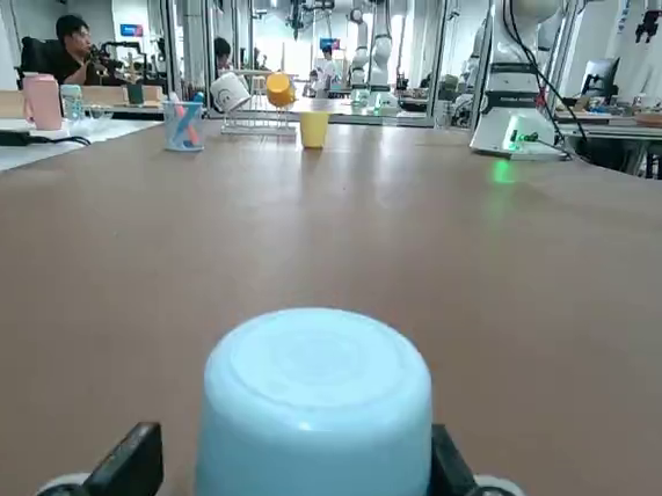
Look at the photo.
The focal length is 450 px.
Input: For the blue cup near x=312, y=442, what's the left/right correction for the gripper?
Output: Best guess: 0.8 centimetres to the right.
